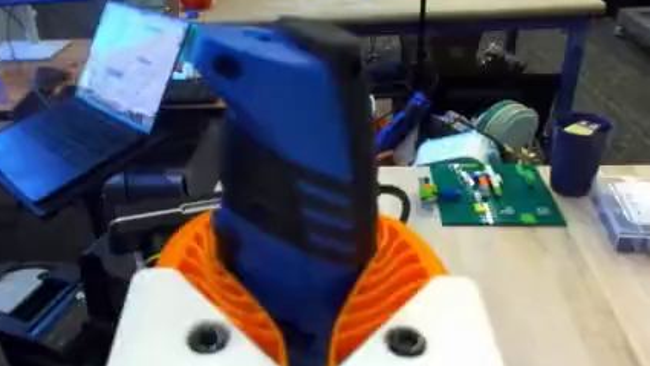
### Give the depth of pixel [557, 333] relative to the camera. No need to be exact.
Approx. 60 cm.

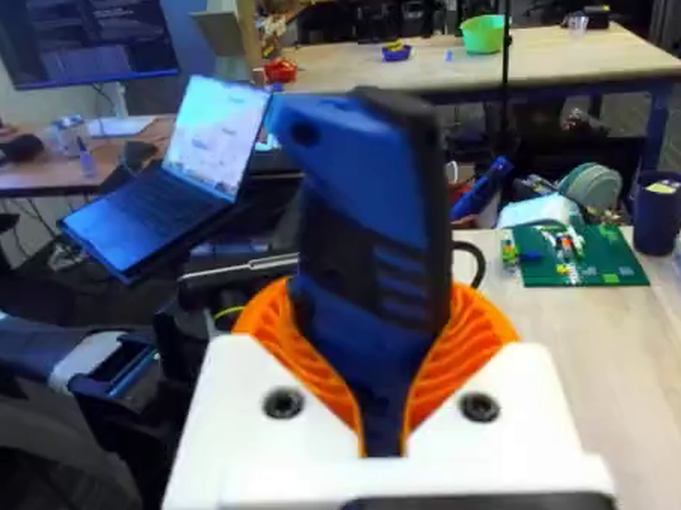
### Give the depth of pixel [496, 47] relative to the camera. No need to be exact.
Approx. 231 cm.

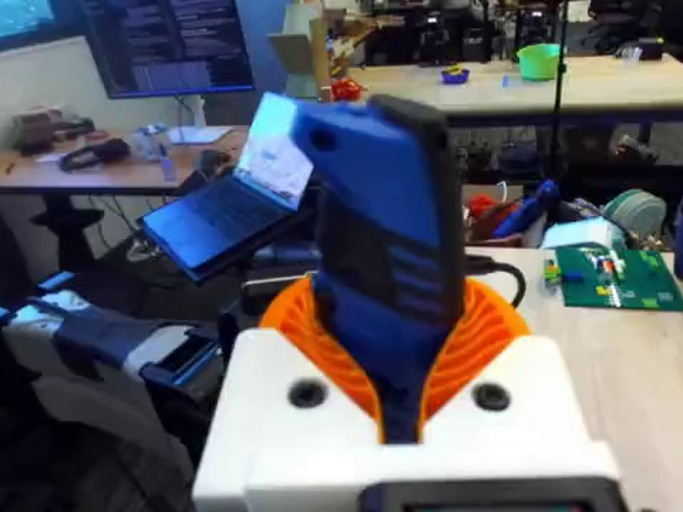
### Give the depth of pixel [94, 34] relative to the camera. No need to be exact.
Approx. 190 cm.

